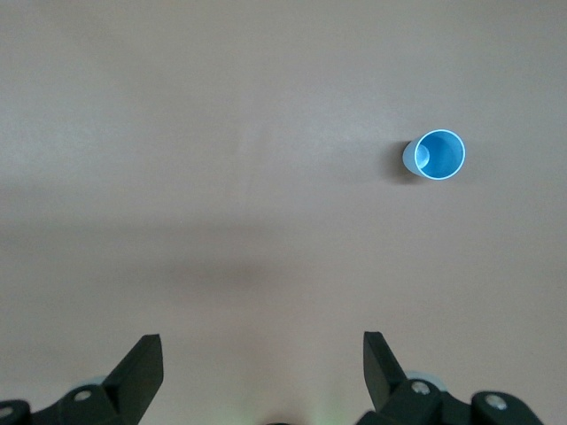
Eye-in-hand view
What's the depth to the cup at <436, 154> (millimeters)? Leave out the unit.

617

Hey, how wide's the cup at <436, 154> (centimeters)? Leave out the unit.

10.1

